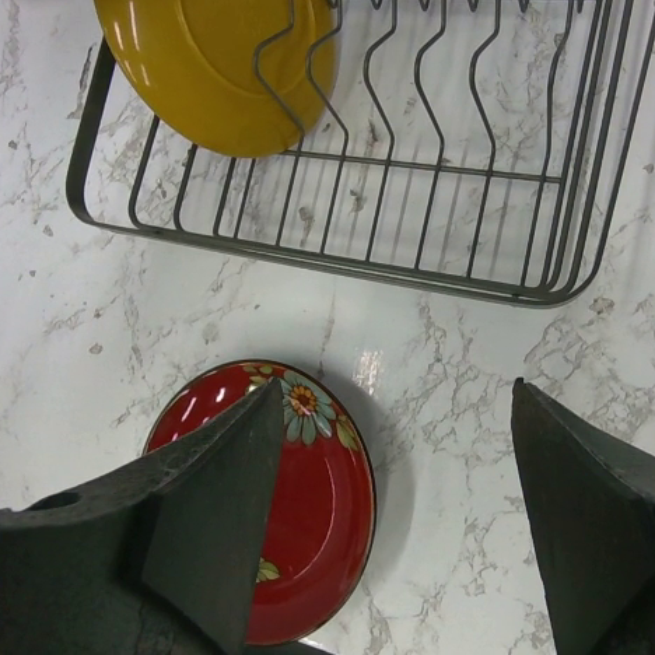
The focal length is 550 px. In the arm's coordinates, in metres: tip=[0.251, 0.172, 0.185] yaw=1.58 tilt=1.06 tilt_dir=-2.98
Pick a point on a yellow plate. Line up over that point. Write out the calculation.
Yellow plate: at (184, 39)
Spot straight below the gripper: (478, 406)
Offset right in the image ≈ -0.127 m
Offset up in the image ≈ 0.180 m
Image right, in the arm's axes = (cos(yaw), sin(yaw)) = (cos(1.58), sin(1.58)) = (-0.009, 1.000)
Image up, in the arm's axes = (-sin(yaw), cos(yaw)) = (-1.000, -0.009)
Move = offset right × image right + offset up × image up = -0.127 × (-0.009, 1.000) + 0.180 × (-1.000, -0.009) = (-0.179, -0.129) m
New position = tip + move = (0.251, 0.172) + (-0.179, -0.129) = (0.072, 0.043) m
Distance to move = √((-0.179)² + (-0.129)²) = 0.221 m
Lined up to begin with (within 0.02 m)? 0.221 ≥ 0.02, so no
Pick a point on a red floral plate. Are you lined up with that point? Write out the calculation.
Red floral plate: at (319, 528)
Spot straight below the gripper: (478, 406)
Offset right in the image ≈ -0.090 m
Offset up in the image ≈ -0.068 m
Image right, in the arm's axes = (cos(yaw), sin(yaw)) = (cos(1.58), sin(1.58)) = (-0.009, 1.000)
Image up, in the arm's axes = (-sin(yaw), cos(yaw)) = (-1.000, -0.009)
Move = offset right × image right + offset up × image up = -0.090 × (-0.009, 1.000) + (-0.068) × (-1.000, -0.009) = (0.069, -0.089) m
New position = tip + move = (0.251, 0.172) + (0.069, -0.089) = (0.320, 0.083) m
Distance to move = √(0.069² + (-0.089)²) = 0.113 m
Lined up (within 0.02 m)? 0.113 ≥ 0.02, so no
